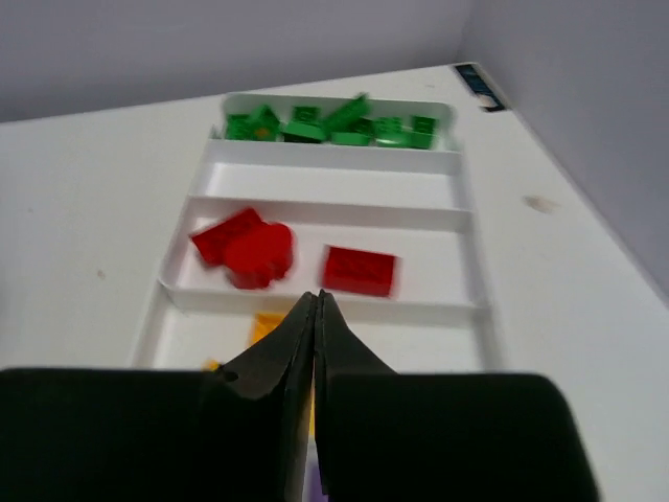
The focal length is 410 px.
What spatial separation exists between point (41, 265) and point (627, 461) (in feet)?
1.669

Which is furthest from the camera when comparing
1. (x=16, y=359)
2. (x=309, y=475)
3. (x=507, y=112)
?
(x=507, y=112)

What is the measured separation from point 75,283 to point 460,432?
1.354 feet

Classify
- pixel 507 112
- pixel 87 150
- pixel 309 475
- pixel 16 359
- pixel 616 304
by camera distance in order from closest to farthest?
pixel 309 475 → pixel 16 359 → pixel 616 304 → pixel 87 150 → pixel 507 112

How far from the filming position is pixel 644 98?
353 mm

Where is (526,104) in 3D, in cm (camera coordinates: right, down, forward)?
(23.6, -18.8, 50.0)

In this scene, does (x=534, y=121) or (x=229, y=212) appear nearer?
(x=229, y=212)

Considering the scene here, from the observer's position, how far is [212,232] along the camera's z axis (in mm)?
364

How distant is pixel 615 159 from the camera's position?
0.392 m

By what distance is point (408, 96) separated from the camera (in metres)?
0.532

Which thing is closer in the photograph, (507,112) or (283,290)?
(283,290)

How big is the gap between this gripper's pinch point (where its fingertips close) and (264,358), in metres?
0.063

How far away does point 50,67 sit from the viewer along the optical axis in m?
0.485

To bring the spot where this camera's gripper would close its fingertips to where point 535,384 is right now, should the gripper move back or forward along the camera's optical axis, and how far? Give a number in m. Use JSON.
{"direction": "back", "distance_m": 0.116}

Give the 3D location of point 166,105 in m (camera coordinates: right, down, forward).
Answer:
(-0.214, -0.193, 0.516)

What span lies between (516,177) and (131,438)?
48.4 cm

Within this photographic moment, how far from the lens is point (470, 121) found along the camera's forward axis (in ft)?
1.655

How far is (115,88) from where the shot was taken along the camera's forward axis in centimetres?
52.2

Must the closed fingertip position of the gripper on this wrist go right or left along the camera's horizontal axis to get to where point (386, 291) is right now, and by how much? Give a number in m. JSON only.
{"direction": "right", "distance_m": 0.049}

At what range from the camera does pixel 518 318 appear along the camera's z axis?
353mm

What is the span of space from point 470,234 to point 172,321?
273mm

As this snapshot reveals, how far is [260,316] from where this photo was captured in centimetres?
32.2

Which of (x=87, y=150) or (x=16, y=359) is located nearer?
(x=16, y=359)

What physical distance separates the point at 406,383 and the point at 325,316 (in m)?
0.085

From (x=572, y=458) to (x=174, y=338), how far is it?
34.3cm

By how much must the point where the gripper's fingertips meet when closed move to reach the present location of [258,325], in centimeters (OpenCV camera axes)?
(-5.3, 3.7, 17.1)

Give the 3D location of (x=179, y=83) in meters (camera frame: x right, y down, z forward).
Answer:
(-0.206, -0.230, 0.538)
